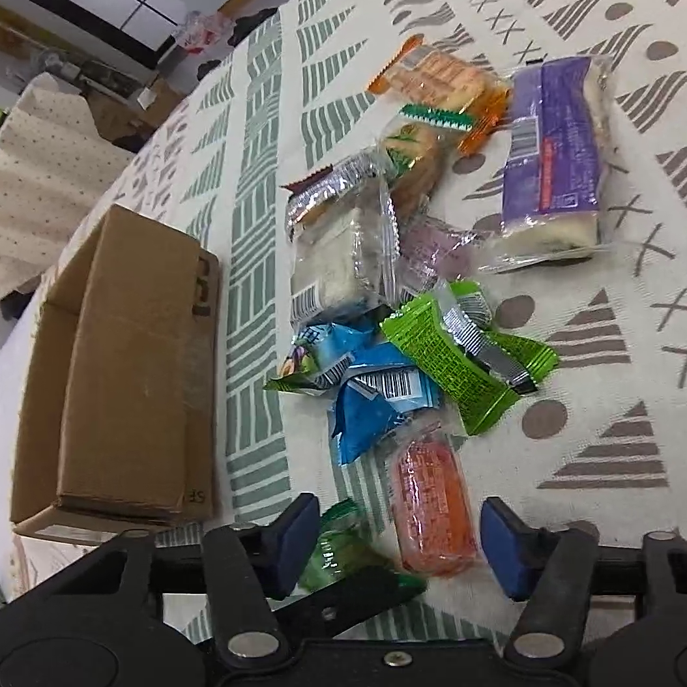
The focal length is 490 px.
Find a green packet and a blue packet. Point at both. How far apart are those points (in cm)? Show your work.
Green packet: pixel (414, 330), depth ≈ 18.6 cm
Blue packet: pixel (382, 386), depth ≈ 19.6 cm
Gap in the image plane ≈ 2.5 cm
Depth gap = 19.6 - 18.6 = 1.0 cm
Distance = √(gap in the image plane² + depth gap²) = √(2.5² + 1.0²) = 2.7 cm
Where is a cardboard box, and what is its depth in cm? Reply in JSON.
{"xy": [114, 451], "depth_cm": 21.8}
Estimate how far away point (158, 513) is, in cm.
23.1
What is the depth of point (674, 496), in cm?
13.9
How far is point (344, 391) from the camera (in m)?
0.202
